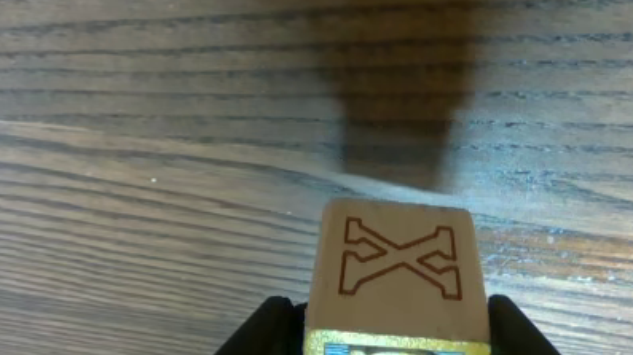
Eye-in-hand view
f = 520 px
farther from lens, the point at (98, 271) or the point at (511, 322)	point at (98, 271)
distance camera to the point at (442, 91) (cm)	11.1
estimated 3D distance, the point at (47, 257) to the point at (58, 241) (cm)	1.1
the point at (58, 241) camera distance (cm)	17.2
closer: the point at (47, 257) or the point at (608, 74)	point at (608, 74)
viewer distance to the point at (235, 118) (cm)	12.8
